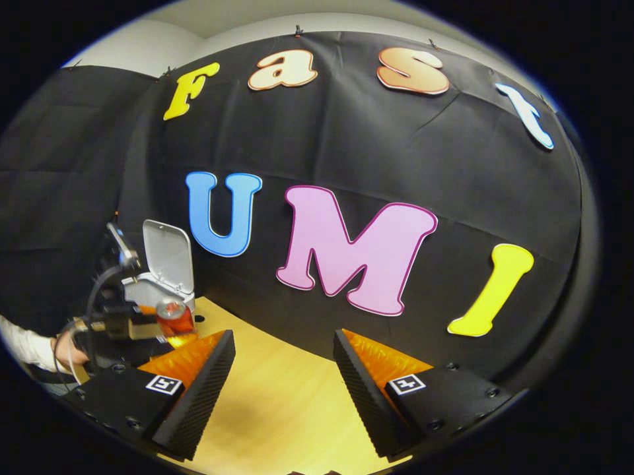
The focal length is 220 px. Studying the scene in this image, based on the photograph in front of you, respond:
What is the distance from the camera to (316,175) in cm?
47.5

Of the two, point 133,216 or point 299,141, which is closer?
point 299,141

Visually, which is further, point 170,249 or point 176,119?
point 176,119

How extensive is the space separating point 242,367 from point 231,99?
960 millimetres

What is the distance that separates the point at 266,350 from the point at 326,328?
250mm

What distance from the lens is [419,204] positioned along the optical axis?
406mm

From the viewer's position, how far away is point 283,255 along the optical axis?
567 millimetres

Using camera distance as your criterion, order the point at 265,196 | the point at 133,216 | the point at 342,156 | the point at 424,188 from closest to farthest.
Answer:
the point at 424,188, the point at 342,156, the point at 265,196, the point at 133,216

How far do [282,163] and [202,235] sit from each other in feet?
1.364

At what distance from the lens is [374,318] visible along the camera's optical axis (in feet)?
1.667

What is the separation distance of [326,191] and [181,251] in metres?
0.382

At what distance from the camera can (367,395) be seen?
2.76 inches

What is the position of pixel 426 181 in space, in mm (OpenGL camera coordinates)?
(231, 132, -388)

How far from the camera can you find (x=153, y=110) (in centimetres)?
64.7

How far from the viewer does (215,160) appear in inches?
22.67

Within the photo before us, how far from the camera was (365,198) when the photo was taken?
44.6 centimetres

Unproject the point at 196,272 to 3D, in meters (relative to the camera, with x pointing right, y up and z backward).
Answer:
(-0.495, -0.163, -0.768)

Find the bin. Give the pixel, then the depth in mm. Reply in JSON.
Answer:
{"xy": [152, 290], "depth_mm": 487}
